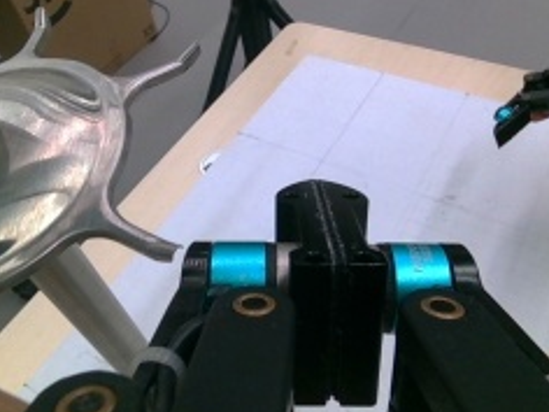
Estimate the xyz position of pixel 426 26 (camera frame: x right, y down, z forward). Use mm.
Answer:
(551, -650, 1825)

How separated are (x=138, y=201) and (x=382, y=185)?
31.2 centimetres

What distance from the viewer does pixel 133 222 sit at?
2.072 feet

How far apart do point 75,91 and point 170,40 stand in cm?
200.1

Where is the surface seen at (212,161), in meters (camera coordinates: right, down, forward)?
(-0.083, -0.059, 0.676)

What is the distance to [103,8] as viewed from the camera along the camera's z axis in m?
1.751

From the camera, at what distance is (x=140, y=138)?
169.6 centimetres

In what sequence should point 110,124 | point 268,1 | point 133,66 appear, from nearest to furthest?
1. point 110,124
2. point 268,1
3. point 133,66

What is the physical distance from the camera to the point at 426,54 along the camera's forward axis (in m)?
0.769

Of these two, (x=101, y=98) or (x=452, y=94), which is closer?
(x=101, y=98)

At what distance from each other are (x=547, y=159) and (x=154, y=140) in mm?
1309

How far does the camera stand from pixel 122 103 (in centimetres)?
14.0

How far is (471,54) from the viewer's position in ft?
5.603

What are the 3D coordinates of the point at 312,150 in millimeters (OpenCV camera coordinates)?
(50, -73, 663)

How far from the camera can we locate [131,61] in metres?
1.941

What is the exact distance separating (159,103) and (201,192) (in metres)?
1.246

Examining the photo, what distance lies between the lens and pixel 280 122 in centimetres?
70.5

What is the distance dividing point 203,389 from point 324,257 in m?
0.037

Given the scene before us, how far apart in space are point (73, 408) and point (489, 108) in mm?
706

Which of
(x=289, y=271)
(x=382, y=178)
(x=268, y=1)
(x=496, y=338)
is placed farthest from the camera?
(x=268, y=1)

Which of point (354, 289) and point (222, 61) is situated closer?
point (354, 289)

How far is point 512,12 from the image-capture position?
1.815 meters

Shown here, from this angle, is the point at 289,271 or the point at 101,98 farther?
the point at 101,98
